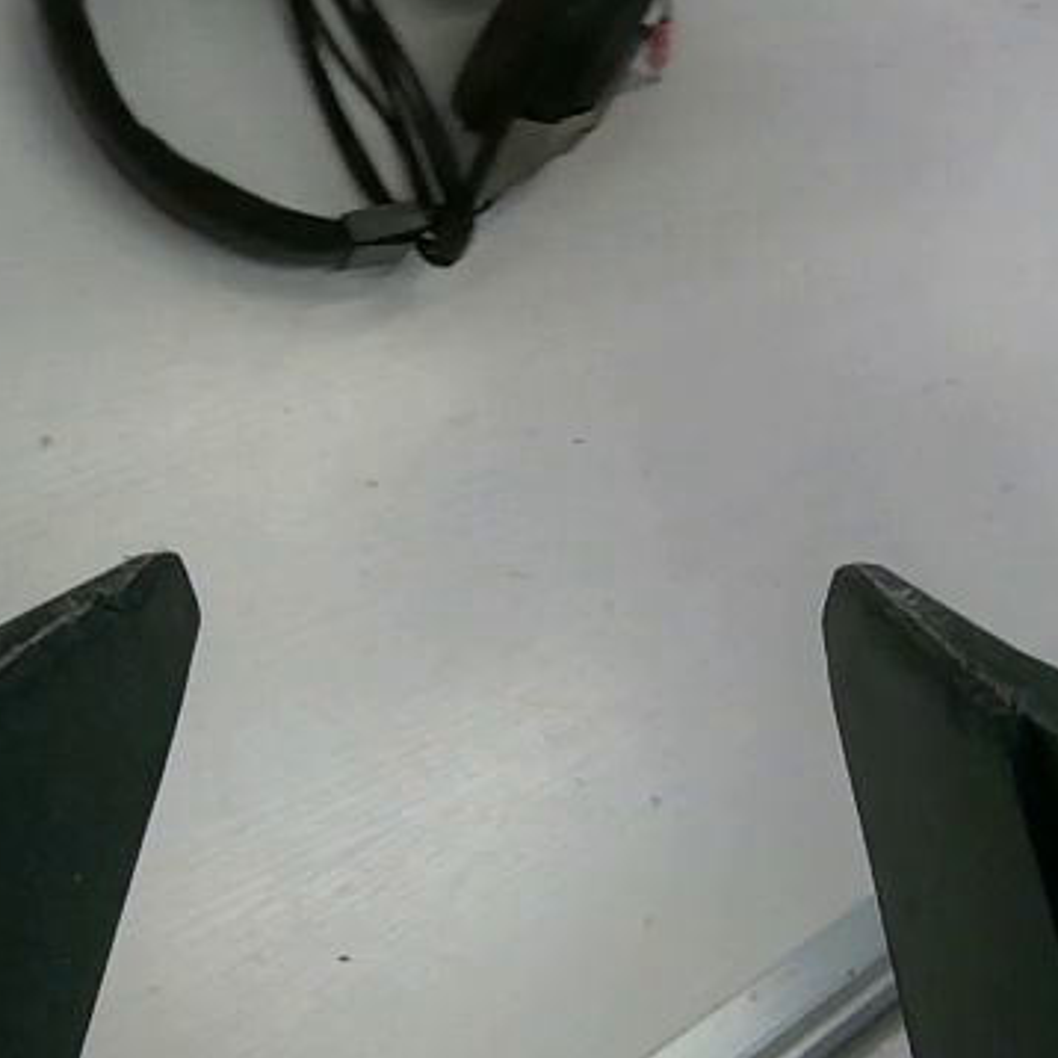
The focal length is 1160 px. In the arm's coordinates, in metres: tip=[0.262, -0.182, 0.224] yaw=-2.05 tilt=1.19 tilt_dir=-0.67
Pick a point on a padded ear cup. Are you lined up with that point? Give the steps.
Padded ear cup: at (557, 39)
Where the gripper would land if lowered vertically: (214, 684)
Gap right in the picture ≈ 0.073 m
Gap up in the picture ≈ 0.188 m
Picture right, in the arm's axes = (cos(yaw), sin(yaw)) = (cos(-2.05), sin(-2.05)) = (-0.461, -0.887)
Picture up, in the arm's axes = (-sin(yaw), cos(yaw)) = (0.887, -0.461)
Move = gap right × picture right + gap up × picture up = 0.073 × (-0.461, -0.887) + 0.188 × (0.887, -0.461) = (0.133, -0.151) m
New position = tip + move = (0.262, -0.182) + (0.133, -0.151) = (0.395, -0.333) m
Distance to move = √(0.133² + (-0.151)²) = 0.201 m
Lined up (within 0.02 m)? 0.201 ≥ 0.02, so no
